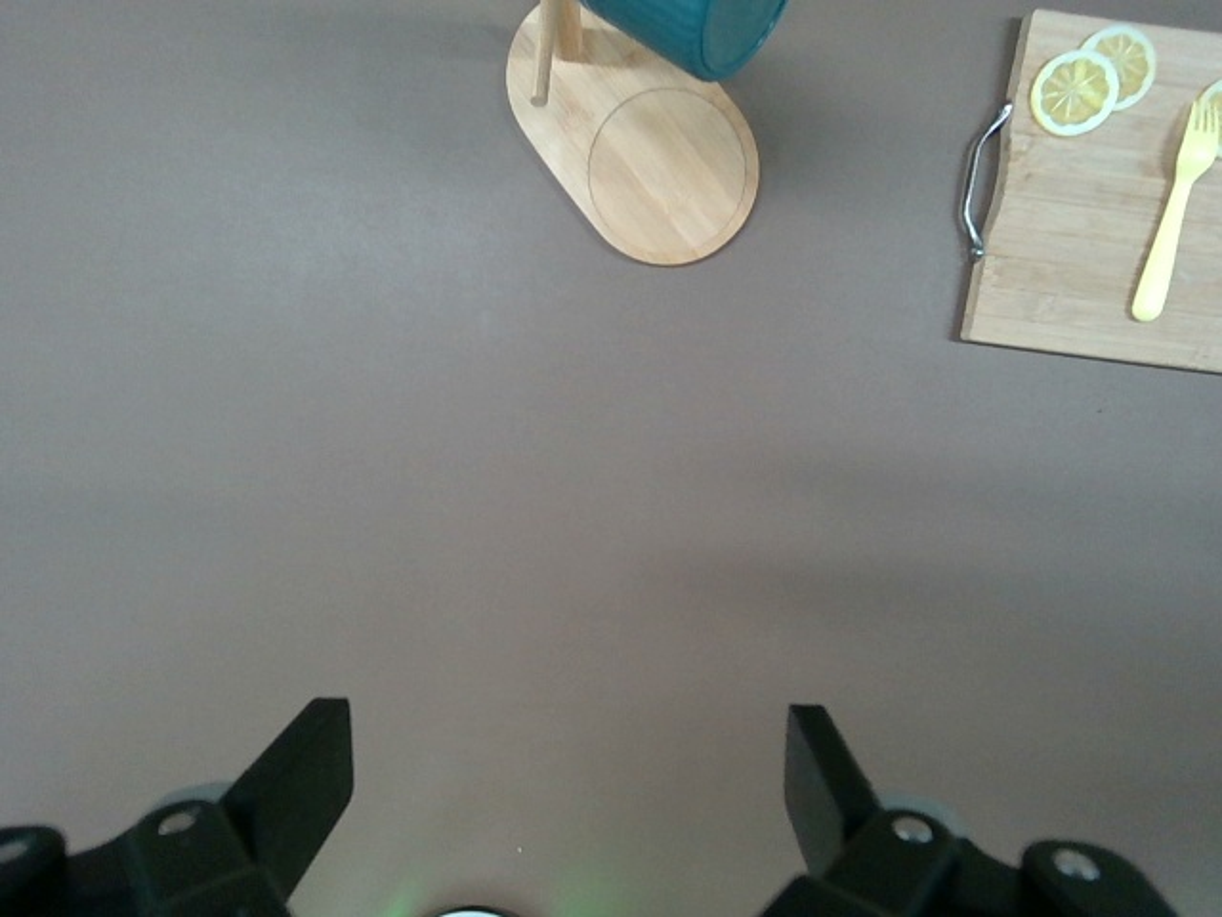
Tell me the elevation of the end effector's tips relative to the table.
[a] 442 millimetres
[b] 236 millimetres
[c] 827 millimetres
a
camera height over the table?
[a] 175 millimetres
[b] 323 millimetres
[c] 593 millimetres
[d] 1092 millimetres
c
